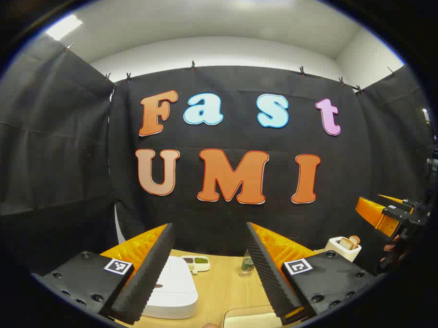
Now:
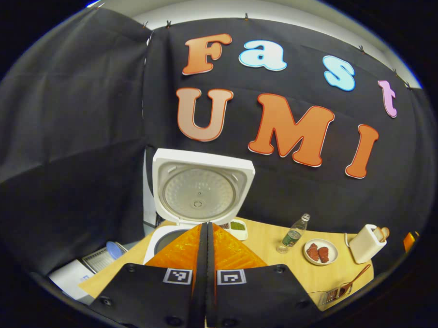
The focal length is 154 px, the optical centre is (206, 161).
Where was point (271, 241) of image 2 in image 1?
[234, 269]
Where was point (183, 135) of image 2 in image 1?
[145, 191]
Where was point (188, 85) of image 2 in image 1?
[144, 146]
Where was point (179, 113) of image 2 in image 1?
[139, 172]
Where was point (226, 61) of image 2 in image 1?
[173, 121]
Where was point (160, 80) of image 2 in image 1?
[122, 139]
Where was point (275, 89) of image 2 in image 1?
[213, 143]
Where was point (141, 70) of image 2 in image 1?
[106, 131]
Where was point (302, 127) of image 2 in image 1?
[240, 173]
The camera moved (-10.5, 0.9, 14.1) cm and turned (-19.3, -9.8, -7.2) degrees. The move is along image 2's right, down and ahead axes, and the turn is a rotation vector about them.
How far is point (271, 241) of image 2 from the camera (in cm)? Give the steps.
Same point in image 1: (234, 269)
Lens distortion: too large to triangulate
Depth ≈ 56.4 cm
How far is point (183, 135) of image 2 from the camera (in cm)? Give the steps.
Same point in image 1: (145, 191)
Lens distortion: too large to triangulate
Depth ≈ 84.1 cm
